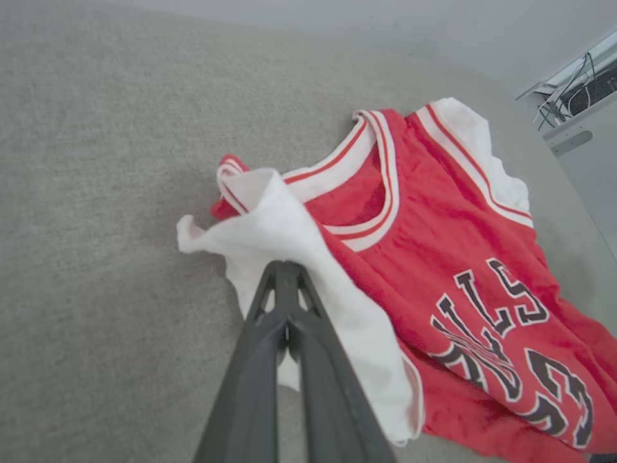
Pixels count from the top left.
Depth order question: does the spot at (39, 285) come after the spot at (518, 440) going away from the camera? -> No.
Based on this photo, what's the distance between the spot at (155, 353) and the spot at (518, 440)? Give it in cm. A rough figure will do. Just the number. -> 24
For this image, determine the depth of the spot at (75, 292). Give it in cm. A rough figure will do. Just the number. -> 12
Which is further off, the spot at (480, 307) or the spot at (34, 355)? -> spot at (480, 307)
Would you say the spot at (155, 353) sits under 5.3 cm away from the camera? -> No.
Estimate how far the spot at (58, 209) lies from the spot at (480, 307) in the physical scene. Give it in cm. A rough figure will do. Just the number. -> 27
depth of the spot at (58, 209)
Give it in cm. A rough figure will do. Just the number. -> 13
